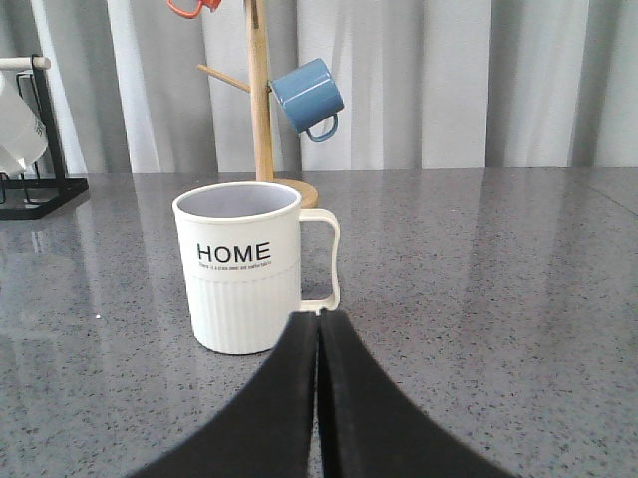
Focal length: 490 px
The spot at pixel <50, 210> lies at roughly 23.5 inches from the camera.
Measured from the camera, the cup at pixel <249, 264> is 11.6 inches away.
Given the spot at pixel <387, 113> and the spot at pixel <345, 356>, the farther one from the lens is the spot at pixel <387, 113>.
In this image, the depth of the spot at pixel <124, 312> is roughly 14.8 inches.
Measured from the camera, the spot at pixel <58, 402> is 11.2 inches away.
